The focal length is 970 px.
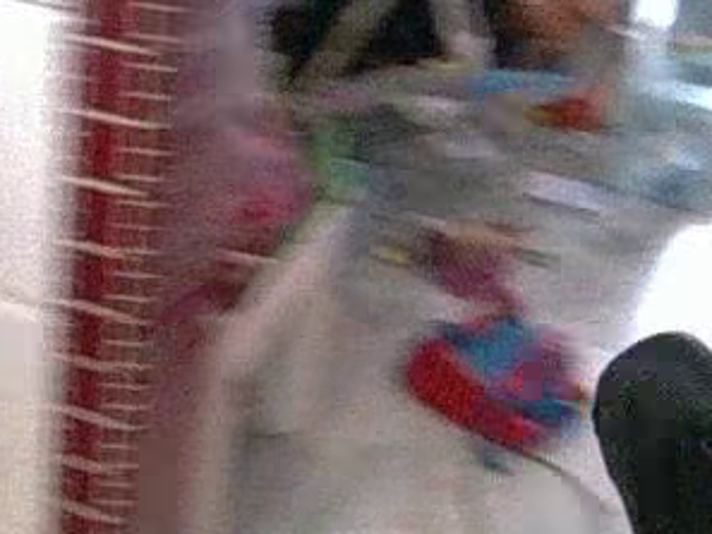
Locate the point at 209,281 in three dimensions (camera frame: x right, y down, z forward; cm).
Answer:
(-13.1, 1.3, 85.6)

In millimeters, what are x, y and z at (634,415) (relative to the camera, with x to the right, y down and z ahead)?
(26, 14, 97)

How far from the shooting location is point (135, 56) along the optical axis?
643 millimetres

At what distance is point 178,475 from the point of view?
921 millimetres

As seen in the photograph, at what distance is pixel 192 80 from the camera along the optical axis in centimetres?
66.9

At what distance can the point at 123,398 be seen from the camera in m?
0.758

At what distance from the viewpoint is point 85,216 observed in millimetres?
697

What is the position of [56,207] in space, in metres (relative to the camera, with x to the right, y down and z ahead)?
(-0.223, -0.045, 0.706)

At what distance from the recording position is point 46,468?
81.9 cm

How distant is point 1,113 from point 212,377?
0.349 m

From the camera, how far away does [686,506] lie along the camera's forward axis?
88 mm

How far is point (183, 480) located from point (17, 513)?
165mm

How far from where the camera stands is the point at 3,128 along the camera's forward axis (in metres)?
0.707

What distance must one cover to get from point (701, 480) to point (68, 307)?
696 mm

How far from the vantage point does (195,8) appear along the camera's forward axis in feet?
2.106

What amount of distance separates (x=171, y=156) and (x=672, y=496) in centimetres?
62.1
